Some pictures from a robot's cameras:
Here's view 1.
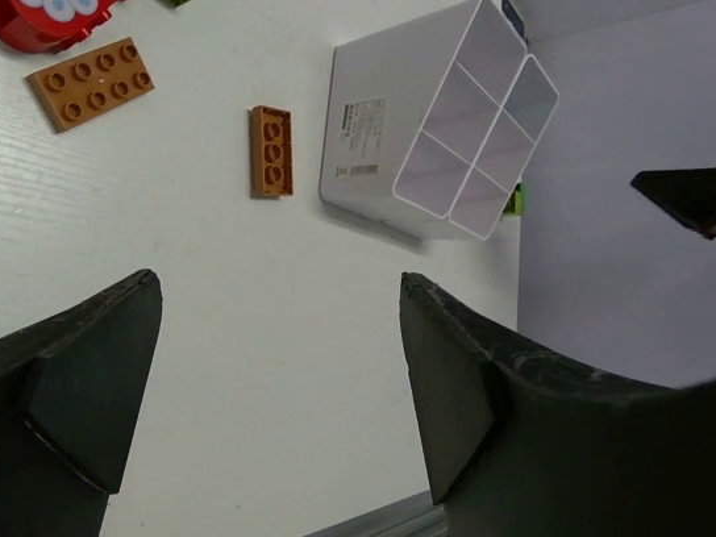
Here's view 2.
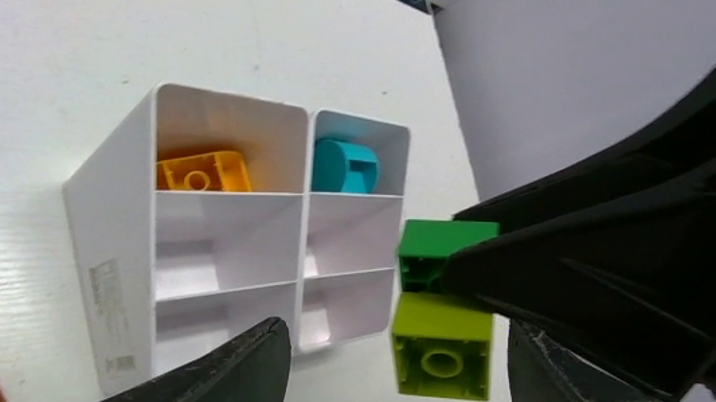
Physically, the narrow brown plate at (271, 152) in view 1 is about 0.07 metres in length.
